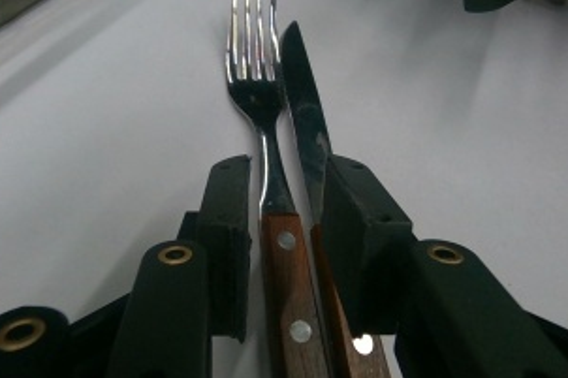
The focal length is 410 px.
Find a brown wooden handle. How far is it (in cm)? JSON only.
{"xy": [292, 320], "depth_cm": 11.3}
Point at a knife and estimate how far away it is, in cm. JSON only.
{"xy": [360, 362], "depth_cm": 11.0}
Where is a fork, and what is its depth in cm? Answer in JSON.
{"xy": [298, 356], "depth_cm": 10.8}
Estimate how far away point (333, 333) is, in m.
0.114
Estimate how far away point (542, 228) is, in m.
0.158
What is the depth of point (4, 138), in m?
0.141
